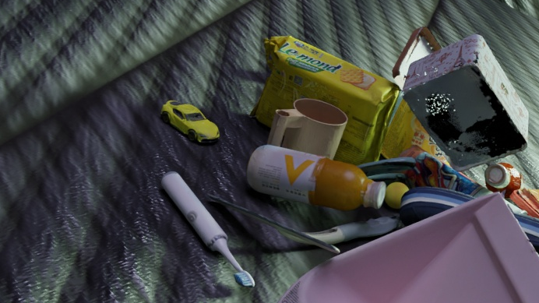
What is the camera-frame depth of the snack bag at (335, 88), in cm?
114.0
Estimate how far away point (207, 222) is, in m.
0.846
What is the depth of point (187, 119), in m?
1.073
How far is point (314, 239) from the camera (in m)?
0.919
